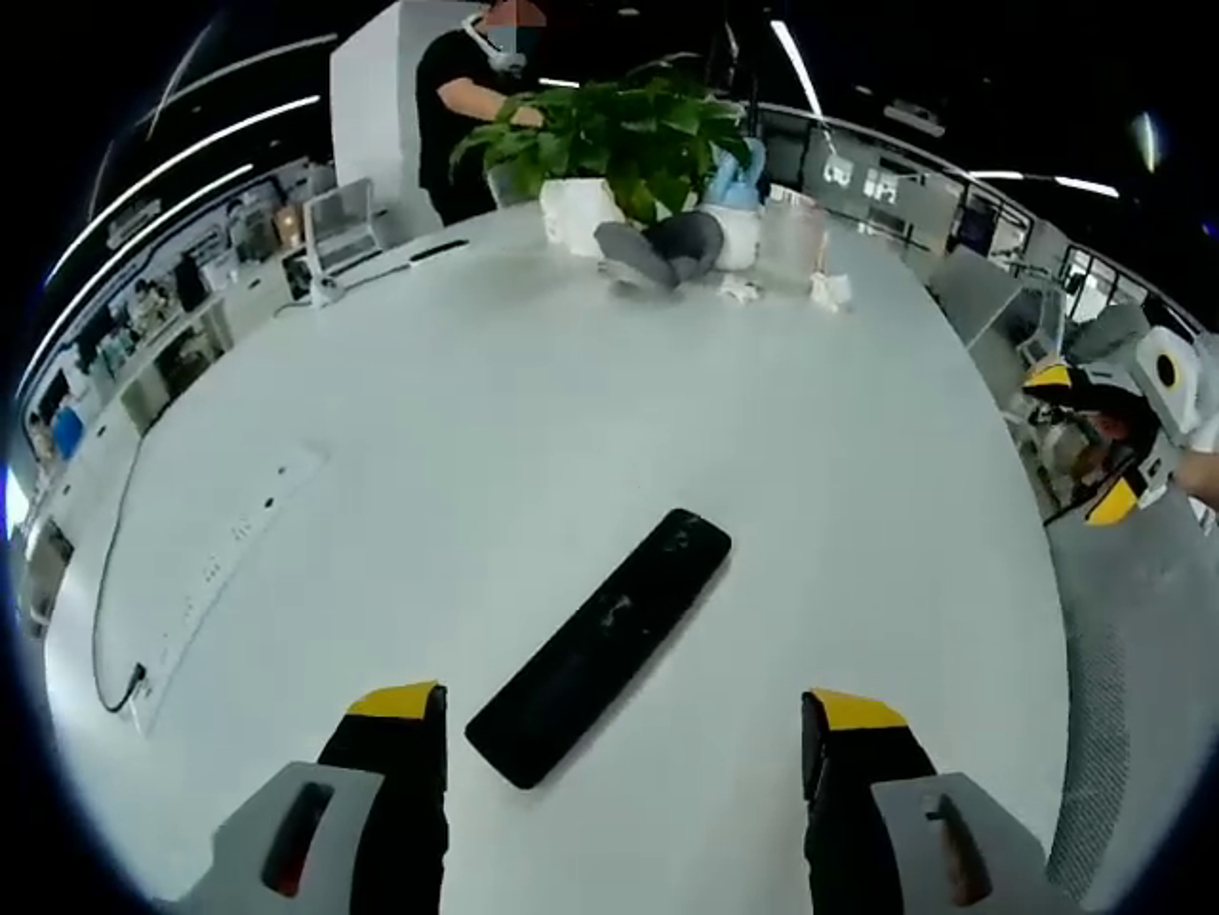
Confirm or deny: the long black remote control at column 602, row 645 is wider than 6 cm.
No.

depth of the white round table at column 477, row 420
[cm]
27.2 cm.

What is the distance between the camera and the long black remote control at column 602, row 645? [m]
0.161 m.

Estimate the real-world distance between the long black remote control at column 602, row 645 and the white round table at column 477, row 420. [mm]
188 mm.

